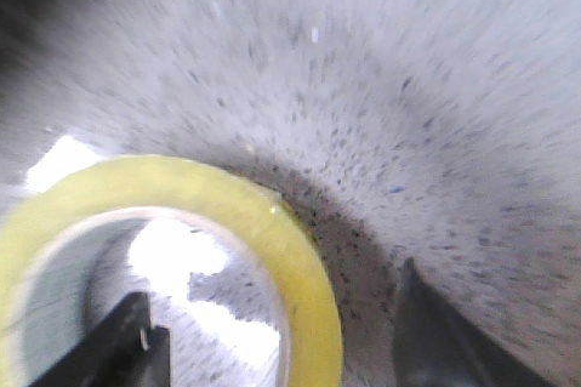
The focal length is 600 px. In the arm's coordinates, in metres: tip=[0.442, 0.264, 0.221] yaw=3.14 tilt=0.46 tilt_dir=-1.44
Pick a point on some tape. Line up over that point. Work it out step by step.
Tape: at (306, 292)
Going straight down, the gripper lands at: (291, 299)
Gap right in the image ≈ 0.004 m
Gap up in the image ≈ 0.002 m
Image right, in the arm's axes = (cos(yaw), sin(yaw)) = (cos(3.14), sin(3.14)) = (-1.000, 0.002)
Image up, in the arm's axes = (-sin(yaw), cos(yaw)) = (-0.002, -1.000)
Move = gap right × image right + gap up × image up = 0.004 × (-1.000, 0.002) + 0.002 × (-0.002, -1.000) = (-0.004, -0.002) m
New position = tip + move = (0.442, 0.264) + (-0.004, -0.002) = (0.438, 0.262) m
Distance to move = √((-0.004)² + (-0.002)²) = 0.004 m
Lined up to begin with (within 0.02 m)? 0.004 < 0.02, so yes
